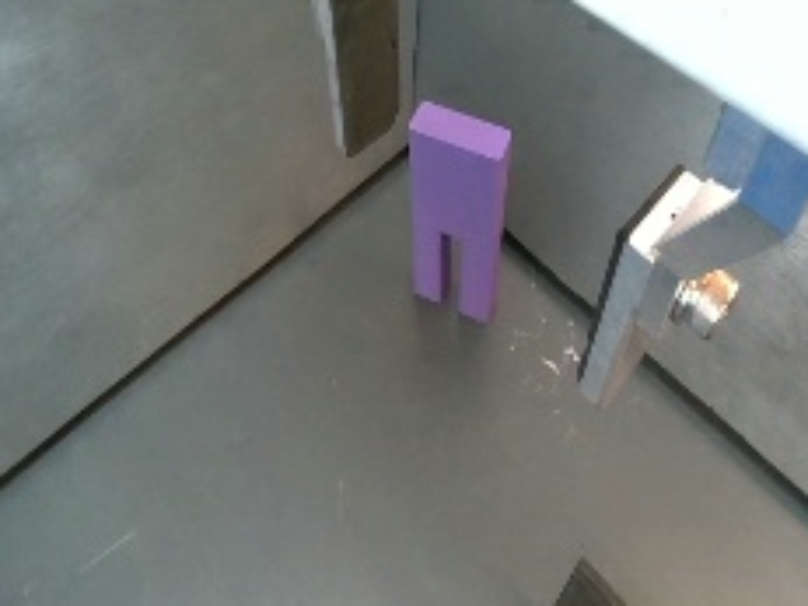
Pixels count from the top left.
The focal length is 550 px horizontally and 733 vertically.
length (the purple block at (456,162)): 10.2 centimetres
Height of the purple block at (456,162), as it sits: 10.1 centimetres
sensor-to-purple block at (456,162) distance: 29.2 centimetres
